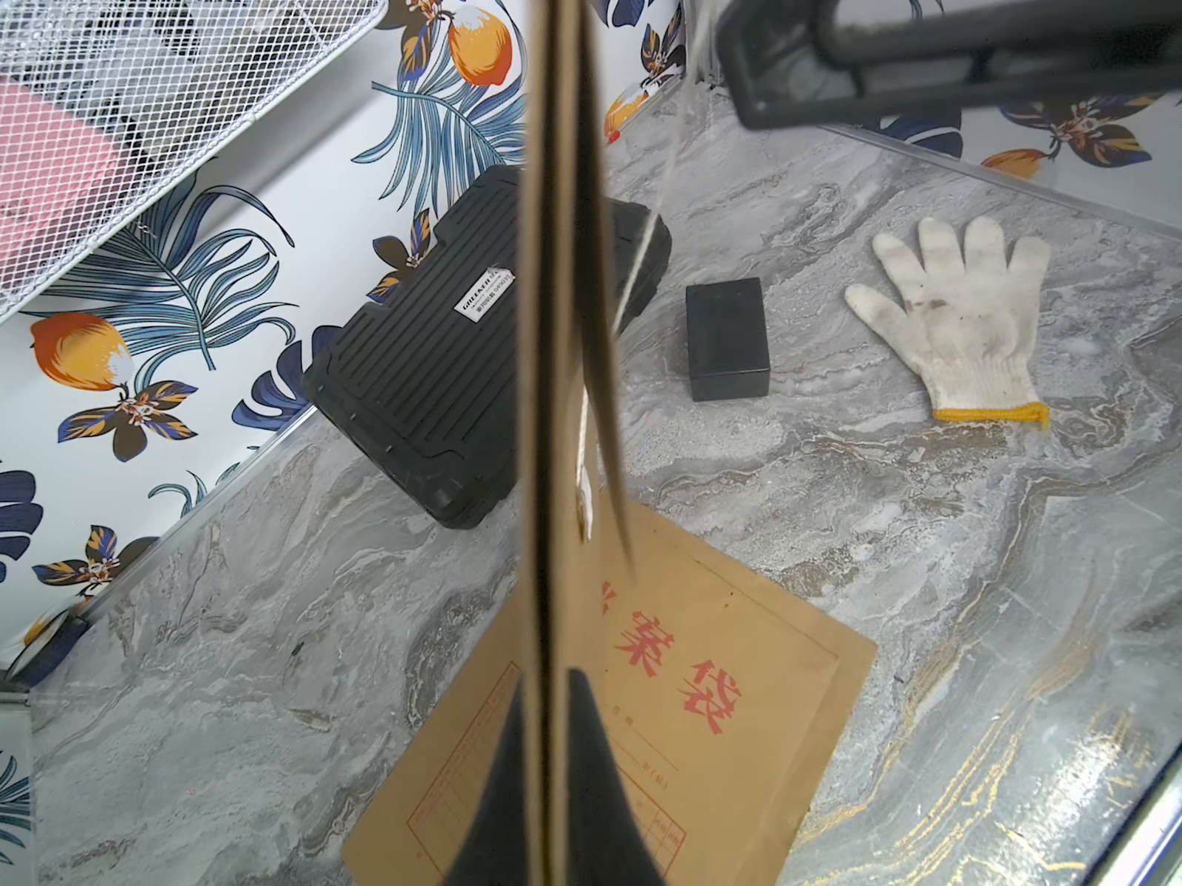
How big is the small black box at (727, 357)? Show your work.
True size ≈ 10.9 cm
Edge pixels: (722, 282), (731, 398)
Size in pixels = √((731 − 722)² + (398 − 282)²) = 116 px
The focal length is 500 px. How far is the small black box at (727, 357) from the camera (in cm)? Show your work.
Distance from the camera = focal length × true size / size in pixels = 500 × 10.9 / 116 = 47.0 cm
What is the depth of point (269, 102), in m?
0.345
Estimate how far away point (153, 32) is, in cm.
29.5
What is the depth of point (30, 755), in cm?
52.0
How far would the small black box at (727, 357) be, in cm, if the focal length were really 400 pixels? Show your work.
Distance from the camera = focal length × true size / size in pixels = 400 × 10.9 / 116 = 37.6 cm
